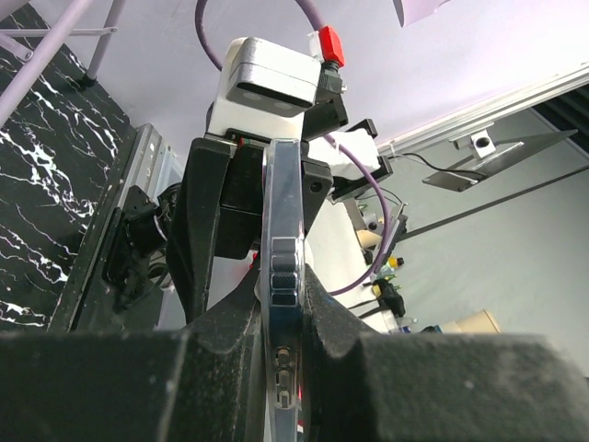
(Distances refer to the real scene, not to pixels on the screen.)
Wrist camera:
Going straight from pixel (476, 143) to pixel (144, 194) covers 27.8 inches.
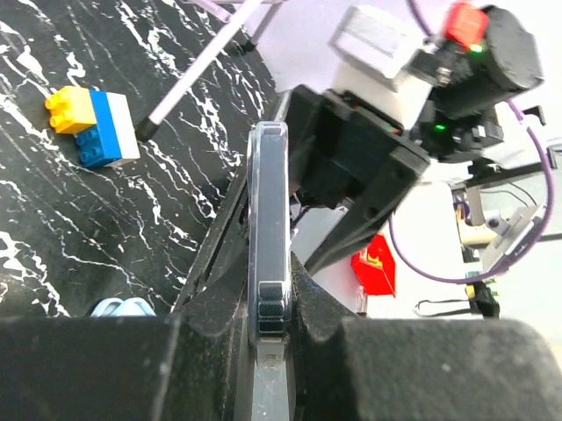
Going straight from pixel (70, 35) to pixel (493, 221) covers 37.5 inches.
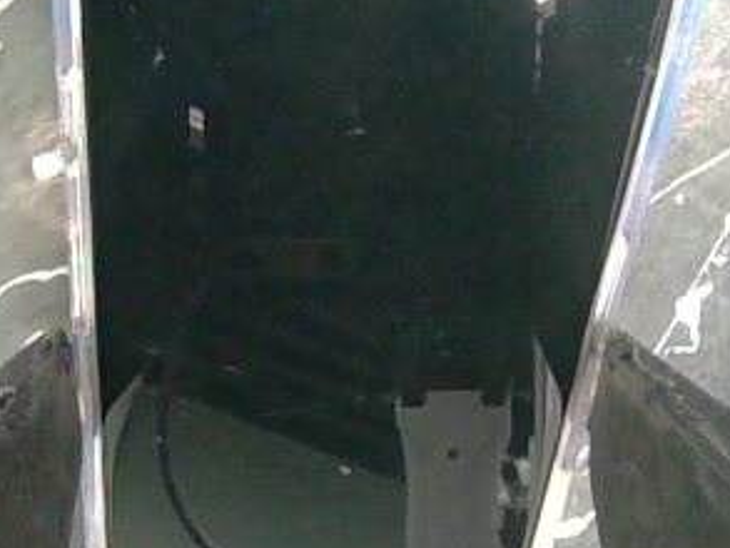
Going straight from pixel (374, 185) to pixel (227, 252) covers 0.9 inches.
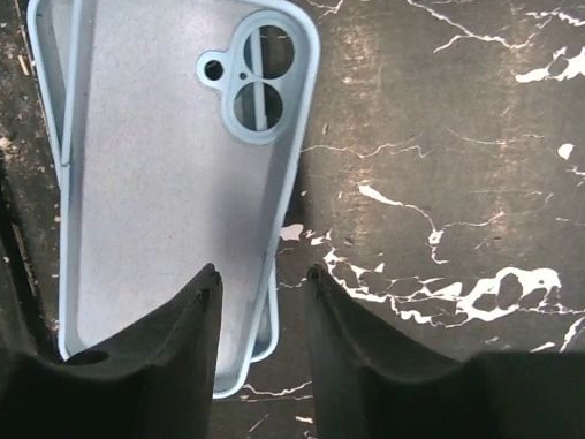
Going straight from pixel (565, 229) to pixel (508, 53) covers 3.0 inches.
